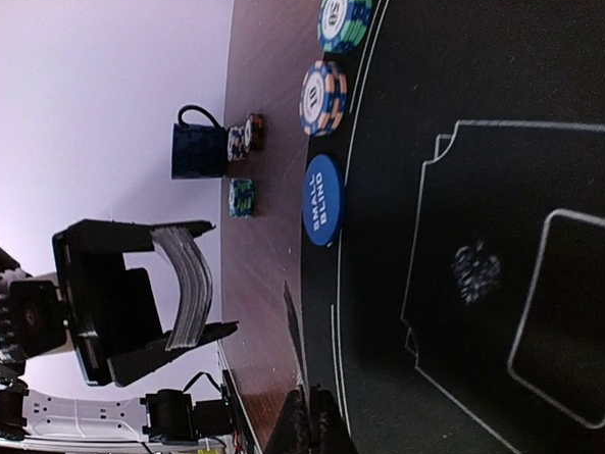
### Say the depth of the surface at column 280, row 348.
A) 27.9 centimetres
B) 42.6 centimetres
A) 27.9 centimetres

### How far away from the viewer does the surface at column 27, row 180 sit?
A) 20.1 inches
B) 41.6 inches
A) 20.1 inches

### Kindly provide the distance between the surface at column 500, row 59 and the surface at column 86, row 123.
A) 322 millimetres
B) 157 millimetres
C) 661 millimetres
C) 661 millimetres

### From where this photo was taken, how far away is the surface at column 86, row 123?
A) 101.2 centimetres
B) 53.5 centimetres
B) 53.5 centimetres

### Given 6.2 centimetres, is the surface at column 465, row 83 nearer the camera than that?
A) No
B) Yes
A) No

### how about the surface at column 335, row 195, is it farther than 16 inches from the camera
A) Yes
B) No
B) No

